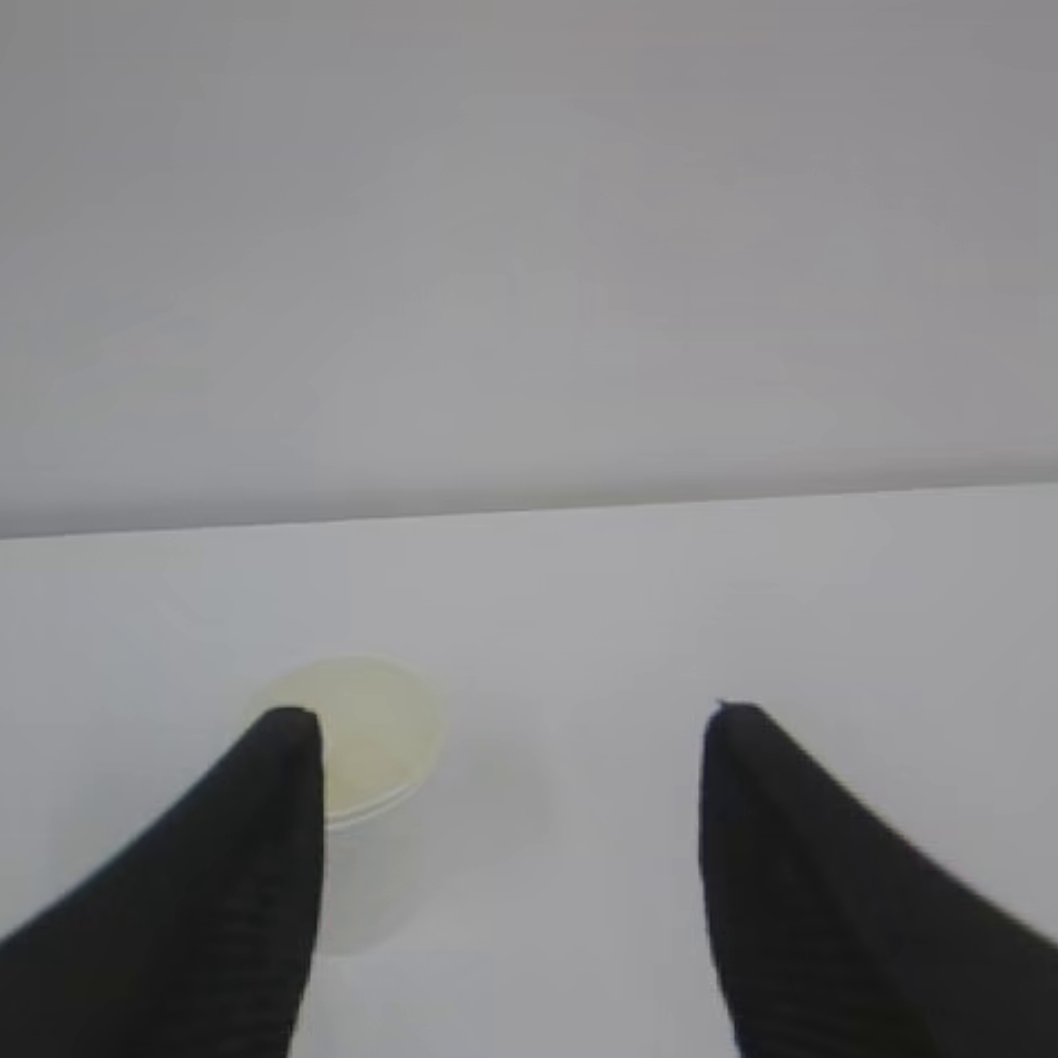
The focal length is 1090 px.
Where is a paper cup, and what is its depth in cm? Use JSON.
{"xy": [367, 768], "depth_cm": 36.2}
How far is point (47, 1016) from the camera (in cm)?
6.9
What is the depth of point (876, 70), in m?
0.51
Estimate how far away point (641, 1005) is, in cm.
37.7
